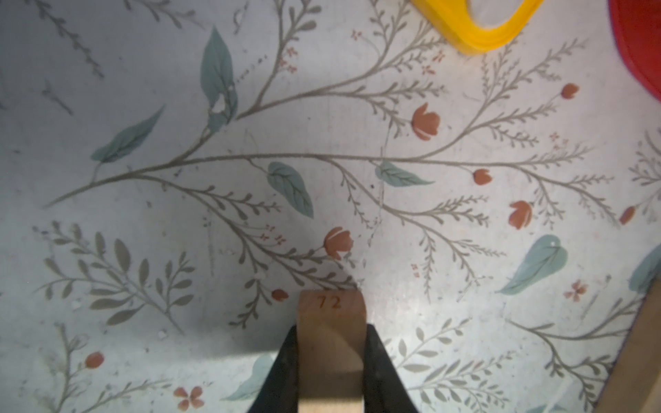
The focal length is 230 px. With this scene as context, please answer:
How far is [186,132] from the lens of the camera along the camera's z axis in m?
0.079

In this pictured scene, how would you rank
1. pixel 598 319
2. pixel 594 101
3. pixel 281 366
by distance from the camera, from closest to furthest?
pixel 281 366 → pixel 594 101 → pixel 598 319

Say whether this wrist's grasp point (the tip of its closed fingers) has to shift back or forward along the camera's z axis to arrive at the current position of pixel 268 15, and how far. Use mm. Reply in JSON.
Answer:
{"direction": "back", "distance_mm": 19}

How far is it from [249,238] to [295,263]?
0.020 metres

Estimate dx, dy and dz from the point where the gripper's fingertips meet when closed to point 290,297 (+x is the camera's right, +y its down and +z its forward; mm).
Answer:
(-15, -17, 0)

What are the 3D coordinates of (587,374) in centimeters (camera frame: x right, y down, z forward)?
(13.2, 8.1, 11.9)

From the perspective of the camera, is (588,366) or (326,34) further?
(588,366)

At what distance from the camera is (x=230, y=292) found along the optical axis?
0.091 metres

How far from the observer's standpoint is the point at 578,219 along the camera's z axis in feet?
0.331

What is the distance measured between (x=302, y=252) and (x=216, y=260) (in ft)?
0.108

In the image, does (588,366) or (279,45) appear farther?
(588,366)

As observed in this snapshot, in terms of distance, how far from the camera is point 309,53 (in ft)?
0.256

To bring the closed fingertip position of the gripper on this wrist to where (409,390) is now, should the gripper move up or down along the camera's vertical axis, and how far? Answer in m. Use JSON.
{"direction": "down", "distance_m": 0.030}

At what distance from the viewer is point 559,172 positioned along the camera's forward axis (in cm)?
9.6

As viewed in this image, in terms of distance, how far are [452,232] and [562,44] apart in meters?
0.076

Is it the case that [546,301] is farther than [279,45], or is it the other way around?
[546,301]

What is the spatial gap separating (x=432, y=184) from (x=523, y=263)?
0.184ft

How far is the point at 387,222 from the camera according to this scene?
92 millimetres

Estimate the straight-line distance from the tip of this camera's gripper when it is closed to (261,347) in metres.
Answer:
0.029

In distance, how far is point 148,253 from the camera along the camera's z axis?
8.5 cm

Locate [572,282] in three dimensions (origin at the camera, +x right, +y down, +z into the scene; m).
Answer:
(0.111, 0.033, 0.107)

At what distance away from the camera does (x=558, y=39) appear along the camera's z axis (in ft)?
0.280

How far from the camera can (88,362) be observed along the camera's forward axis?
0.091 metres

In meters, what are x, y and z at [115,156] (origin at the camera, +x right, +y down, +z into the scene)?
(-0.072, -0.016, 0.078)

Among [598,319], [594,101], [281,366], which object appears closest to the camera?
[281,366]

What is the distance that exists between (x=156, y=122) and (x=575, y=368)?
21.3cm
